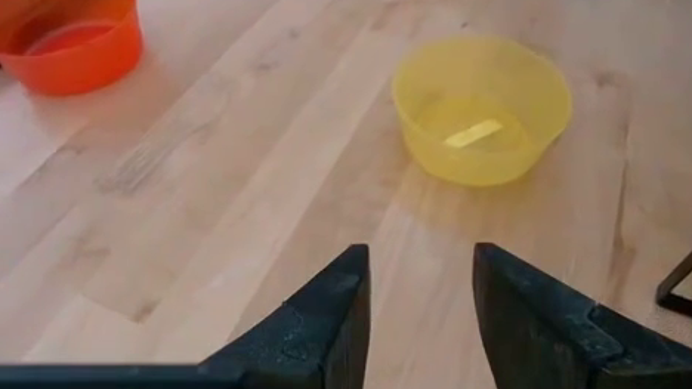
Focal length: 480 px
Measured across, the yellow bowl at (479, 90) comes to 11.5 cm.
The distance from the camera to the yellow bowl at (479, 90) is 36.7 cm.
